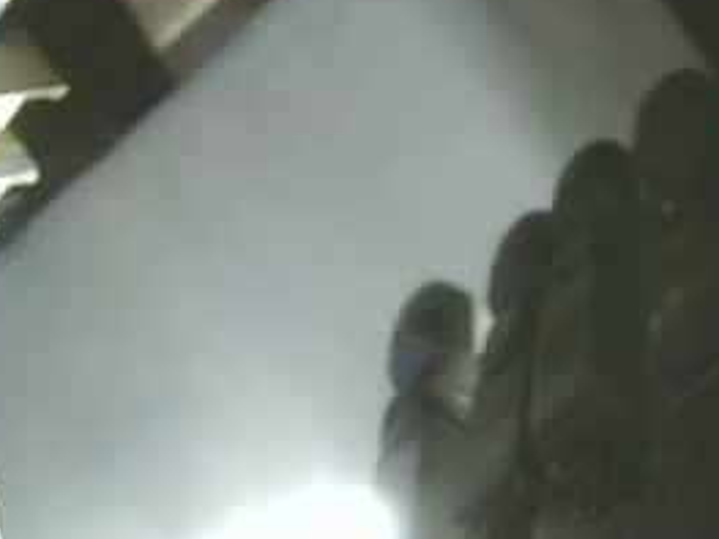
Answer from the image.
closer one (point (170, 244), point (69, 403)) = point (170, 244)
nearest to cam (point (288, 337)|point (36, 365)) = point (288, 337)
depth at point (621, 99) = 15.2 in
